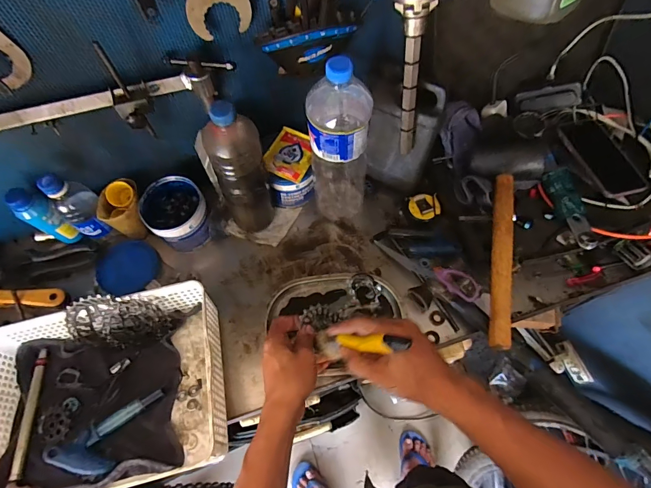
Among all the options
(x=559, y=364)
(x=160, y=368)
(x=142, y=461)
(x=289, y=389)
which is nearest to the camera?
(x=289, y=389)

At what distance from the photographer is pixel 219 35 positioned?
19.15 inches

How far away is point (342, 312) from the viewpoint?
0.607 m

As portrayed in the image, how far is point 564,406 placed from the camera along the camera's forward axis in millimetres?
500

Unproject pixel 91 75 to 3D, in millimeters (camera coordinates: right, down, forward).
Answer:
(-298, -214, 478)

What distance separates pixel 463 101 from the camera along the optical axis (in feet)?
2.030

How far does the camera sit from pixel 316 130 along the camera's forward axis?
0.489 m

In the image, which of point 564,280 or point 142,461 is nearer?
point 142,461

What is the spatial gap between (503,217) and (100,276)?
678mm

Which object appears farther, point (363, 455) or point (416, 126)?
point (363, 455)

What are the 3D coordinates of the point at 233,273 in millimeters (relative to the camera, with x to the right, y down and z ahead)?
(-165, 52, 672)

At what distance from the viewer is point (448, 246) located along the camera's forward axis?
24.38 inches

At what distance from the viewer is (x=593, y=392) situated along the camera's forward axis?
40.68 inches

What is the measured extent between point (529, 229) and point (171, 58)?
0.580 m

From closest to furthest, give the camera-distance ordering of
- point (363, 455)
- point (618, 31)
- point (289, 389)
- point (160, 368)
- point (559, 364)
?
point (289, 389)
point (160, 368)
point (618, 31)
point (559, 364)
point (363, 455)

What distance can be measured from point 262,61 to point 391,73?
0.654ft

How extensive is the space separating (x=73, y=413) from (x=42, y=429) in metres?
0.041

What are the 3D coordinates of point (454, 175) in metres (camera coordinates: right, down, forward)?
(0.224, -0.120, 0.653)

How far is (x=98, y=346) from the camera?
59.6cm

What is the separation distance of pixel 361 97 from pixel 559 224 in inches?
14.65

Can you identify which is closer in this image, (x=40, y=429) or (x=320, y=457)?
(x=40, y=429)

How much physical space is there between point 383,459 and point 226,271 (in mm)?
930

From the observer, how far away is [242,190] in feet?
1.851
